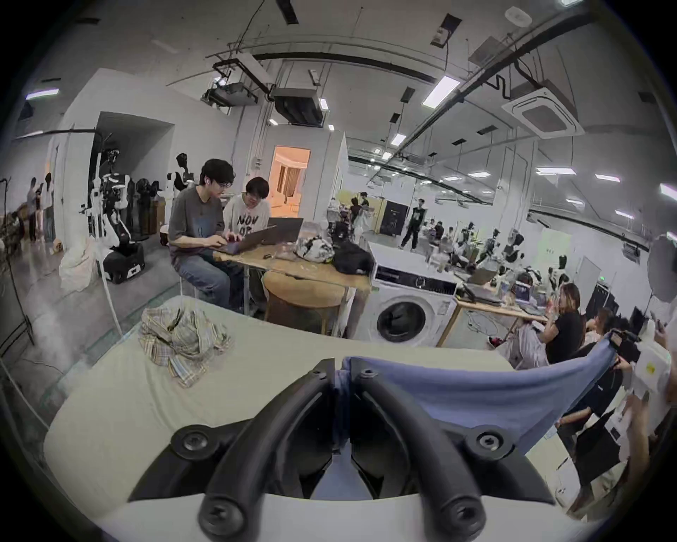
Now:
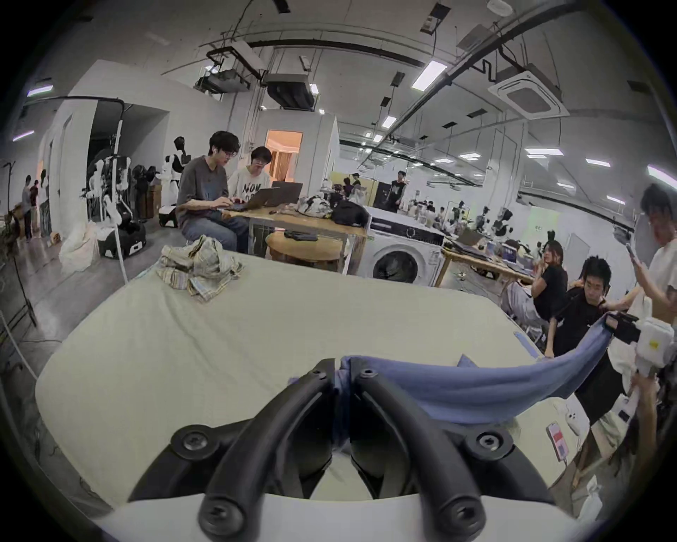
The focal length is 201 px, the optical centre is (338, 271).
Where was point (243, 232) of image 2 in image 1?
[237, 271]
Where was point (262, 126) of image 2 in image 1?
[270, 141]
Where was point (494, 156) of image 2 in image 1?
[504, 174]
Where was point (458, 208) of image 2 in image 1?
[467, 229]
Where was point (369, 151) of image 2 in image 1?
[378, 168]
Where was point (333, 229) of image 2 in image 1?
[333, 280]
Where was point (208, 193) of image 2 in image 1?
[201, 227]
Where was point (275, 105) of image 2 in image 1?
[283, 121]
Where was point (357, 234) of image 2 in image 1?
[360, 286]
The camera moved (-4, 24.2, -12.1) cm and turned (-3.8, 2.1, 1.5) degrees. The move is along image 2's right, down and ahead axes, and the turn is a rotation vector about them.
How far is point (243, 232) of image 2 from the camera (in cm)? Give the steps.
In image 1: (237, 271)
Lens distortion: too large to triangulate
Estimated depth ≈ 148.9 cm
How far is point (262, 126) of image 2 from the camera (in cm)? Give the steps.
In image 1: (270, 141)
Lens distortion: too large to triangulate
Estimated depth ≈ 464.3 cm
